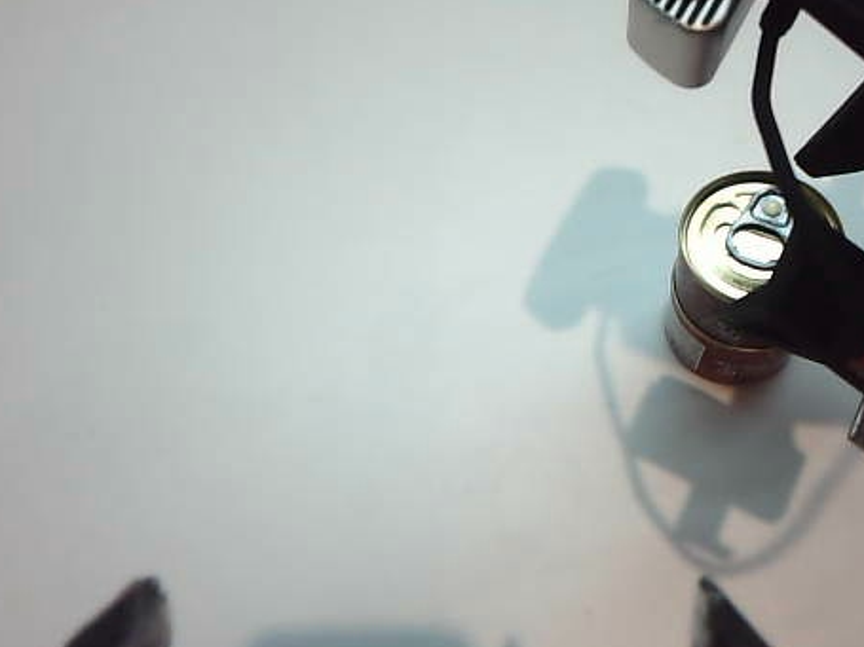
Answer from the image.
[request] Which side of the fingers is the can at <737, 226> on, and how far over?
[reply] 86 millimetres to the right
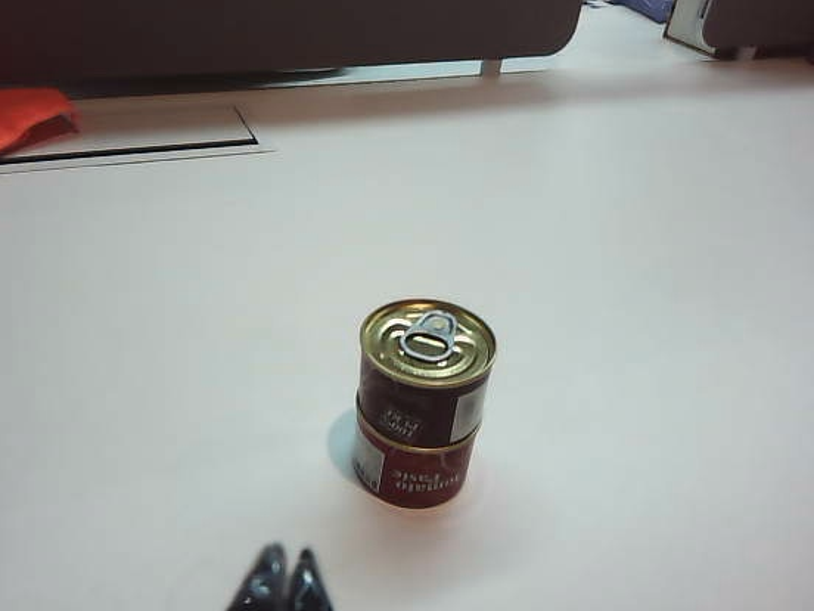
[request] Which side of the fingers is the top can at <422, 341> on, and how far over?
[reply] 35 millimetres to the right
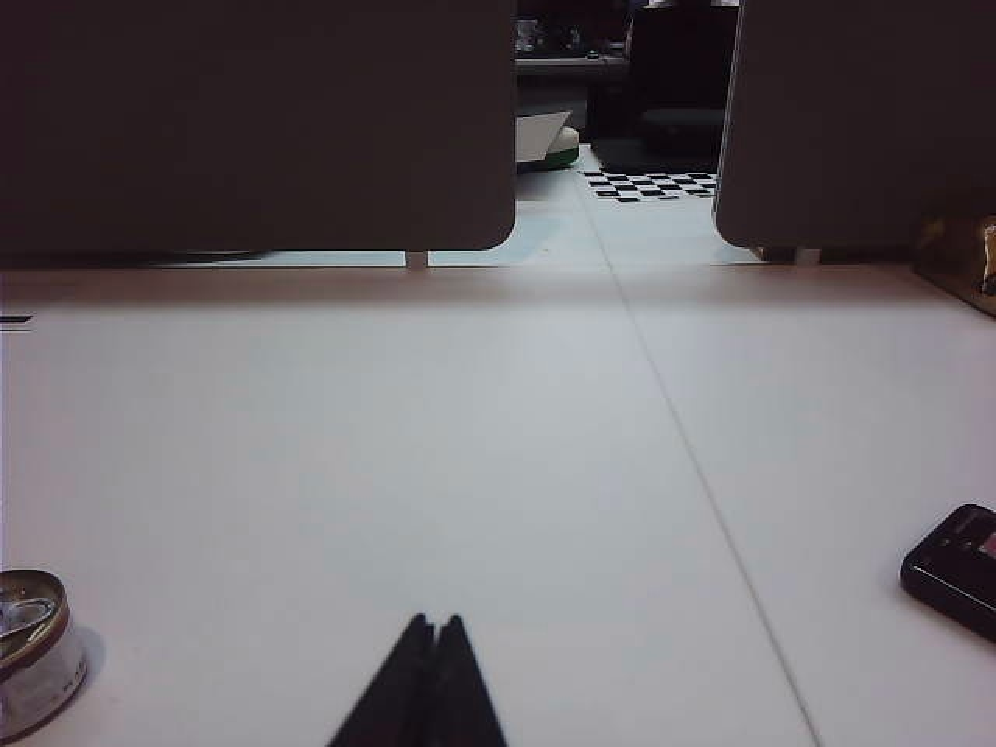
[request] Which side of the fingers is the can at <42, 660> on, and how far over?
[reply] 164 millimetres to the left
